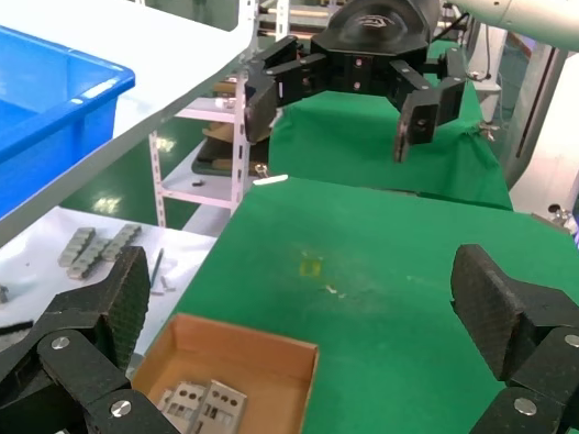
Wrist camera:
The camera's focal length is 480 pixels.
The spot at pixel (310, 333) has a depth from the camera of 63.7 cm.
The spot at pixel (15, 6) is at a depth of 69.9 cm.
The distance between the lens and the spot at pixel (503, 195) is 135.8 cm.
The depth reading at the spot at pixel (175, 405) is 49.6 cm.
